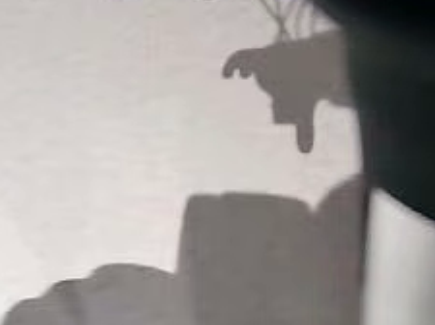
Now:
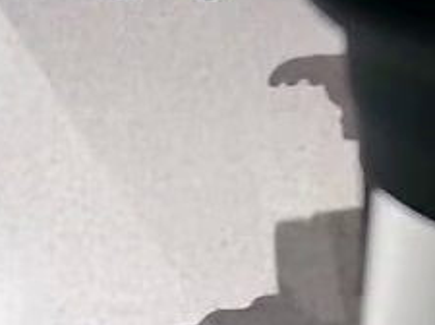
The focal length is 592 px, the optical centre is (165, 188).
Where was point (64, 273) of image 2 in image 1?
out of view
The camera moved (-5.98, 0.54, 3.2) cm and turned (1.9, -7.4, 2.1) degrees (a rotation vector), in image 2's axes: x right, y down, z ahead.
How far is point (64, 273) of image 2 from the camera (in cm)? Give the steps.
In image 1: out of view, so can't triangulate
Depth by eye ~ 51.0 cm
